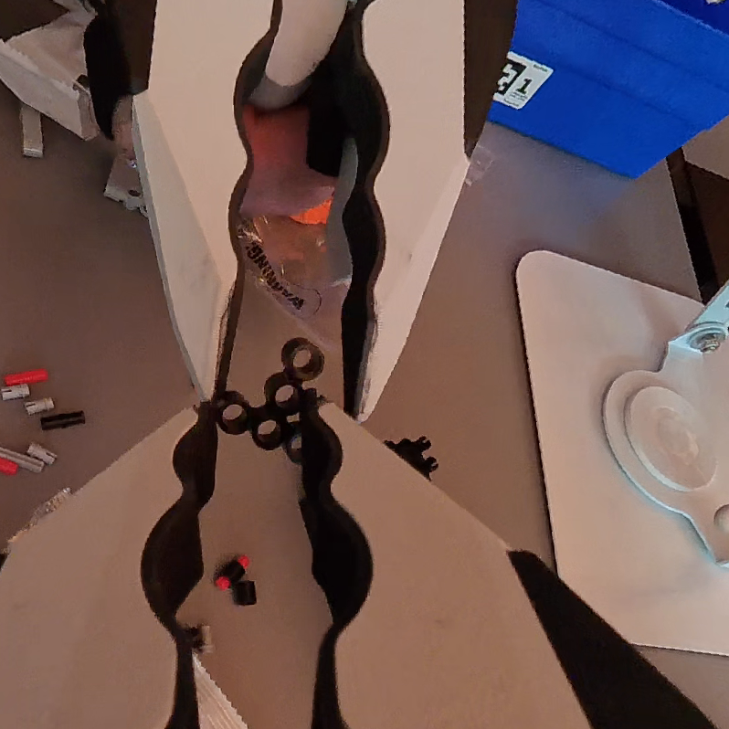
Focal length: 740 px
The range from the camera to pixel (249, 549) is 0.279 meters.
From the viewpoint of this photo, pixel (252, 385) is 0.321 meters away.
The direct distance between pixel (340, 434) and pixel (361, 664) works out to 0.049 meters.
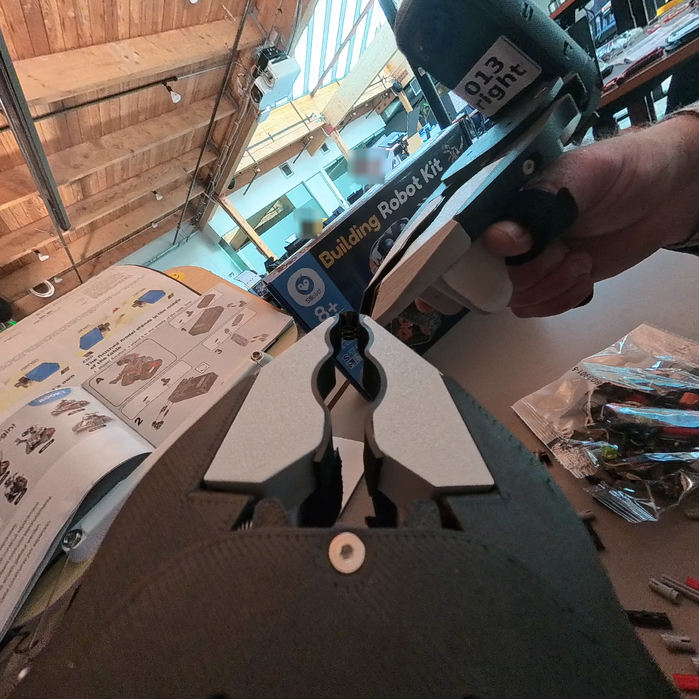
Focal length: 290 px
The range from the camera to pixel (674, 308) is 0.253 meters.
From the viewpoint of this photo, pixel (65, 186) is 3.967 meters away.
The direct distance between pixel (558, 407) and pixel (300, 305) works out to 0.280 meters.
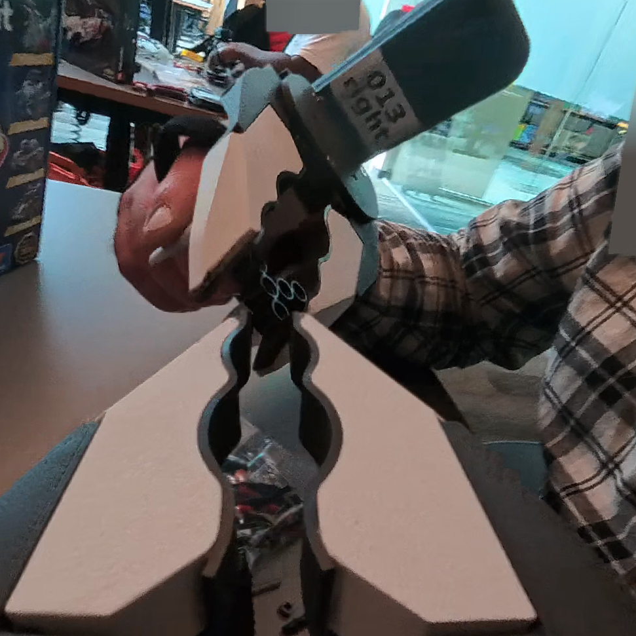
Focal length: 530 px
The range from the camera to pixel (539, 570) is 0.068 meters.
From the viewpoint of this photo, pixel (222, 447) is 0.102 meters away.
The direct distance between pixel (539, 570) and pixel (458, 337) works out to 0.406 meters.
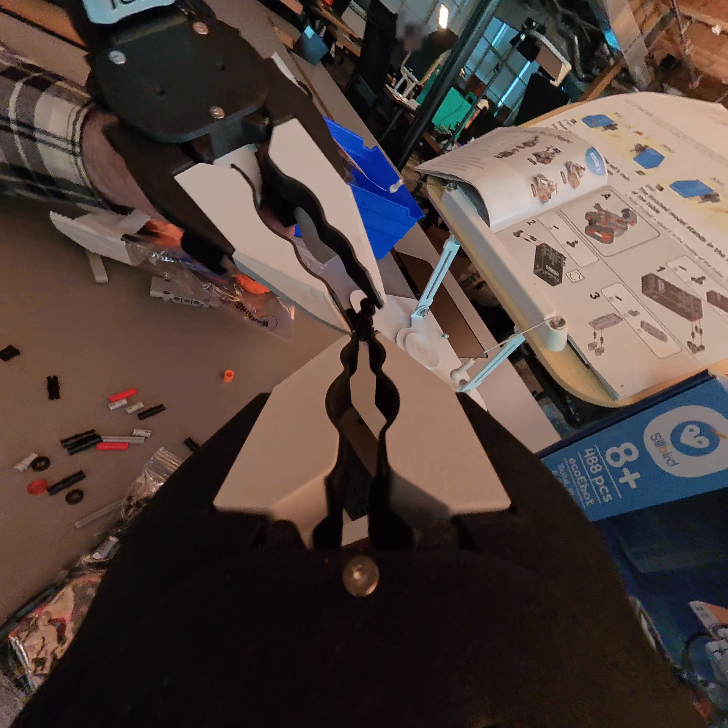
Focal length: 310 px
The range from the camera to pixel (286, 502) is 0.064 meters.
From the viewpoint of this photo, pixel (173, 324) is 0.269 meters away.
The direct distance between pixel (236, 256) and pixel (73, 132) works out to 0.144 meters.
